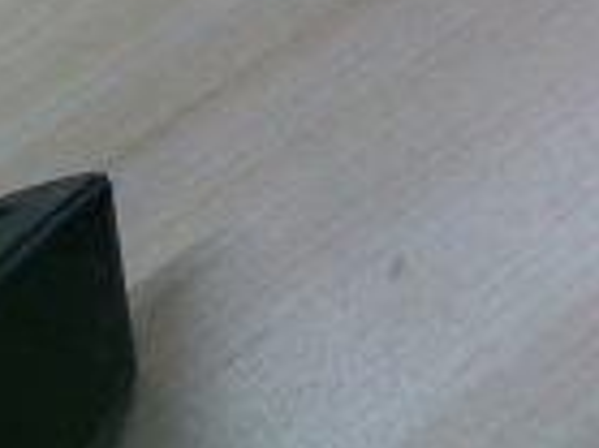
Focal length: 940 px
[request] What's the camera depth reading for the point at (260, 92) in meters? Just the number.
[reply] 0.113
[request] Which is nearer in depth, the point at (282, 15) or the point at (514, 316)?
[reply] point at (514, 316)
[request] The point at (273, 290) — depth in meters? Just the number.
[reply] 0.103
[request] What's the depth to the point at (144, 282) in meters? Just the number.
[reply] 0.106
[request] Give me the depth of the point at (553, 71). (Unit: meters) Just the number.
[reply] 0.108
